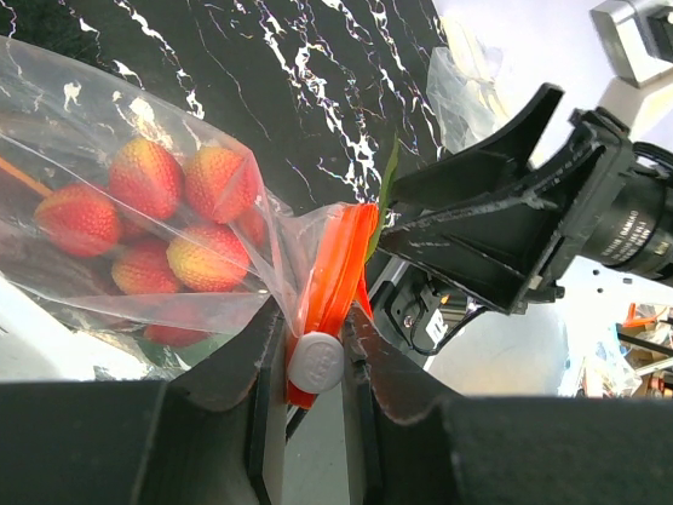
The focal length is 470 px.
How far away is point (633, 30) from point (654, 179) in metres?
0.08

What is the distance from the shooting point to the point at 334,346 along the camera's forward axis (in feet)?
0.39

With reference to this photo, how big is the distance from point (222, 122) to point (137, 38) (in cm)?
8.6

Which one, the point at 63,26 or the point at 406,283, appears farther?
the point at 406,283

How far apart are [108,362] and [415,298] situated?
349mm

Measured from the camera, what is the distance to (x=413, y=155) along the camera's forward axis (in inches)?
22.44

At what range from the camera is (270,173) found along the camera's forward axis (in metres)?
0.42

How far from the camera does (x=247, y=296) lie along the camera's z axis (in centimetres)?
23.6

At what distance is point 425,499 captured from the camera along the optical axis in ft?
0.15

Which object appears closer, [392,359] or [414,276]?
[392,359]

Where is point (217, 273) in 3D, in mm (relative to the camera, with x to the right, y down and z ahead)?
(-58, 10, 229)

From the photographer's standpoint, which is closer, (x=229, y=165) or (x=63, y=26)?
(x=229, y=165)

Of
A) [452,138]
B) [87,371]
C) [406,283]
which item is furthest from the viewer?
[452,138]

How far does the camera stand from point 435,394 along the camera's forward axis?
0.243 ft

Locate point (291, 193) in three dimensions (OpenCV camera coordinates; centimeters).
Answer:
(-4.2, -5.5, 43.5)

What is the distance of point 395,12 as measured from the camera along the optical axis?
547 millimetres

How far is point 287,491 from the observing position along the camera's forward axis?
1.405 feet

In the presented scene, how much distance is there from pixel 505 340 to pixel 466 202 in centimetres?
54.8

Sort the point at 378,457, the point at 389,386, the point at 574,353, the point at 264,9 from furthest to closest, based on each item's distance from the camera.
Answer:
the point at 574,353 → the point at 264,9 → the point at 389,386 → the point at 378,457

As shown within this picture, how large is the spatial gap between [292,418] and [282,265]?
1.078 ft

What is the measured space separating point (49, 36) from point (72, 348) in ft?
0.69

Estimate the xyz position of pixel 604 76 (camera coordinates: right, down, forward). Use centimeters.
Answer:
(35.0, -22.9, 61.6)

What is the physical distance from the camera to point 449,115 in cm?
59.0
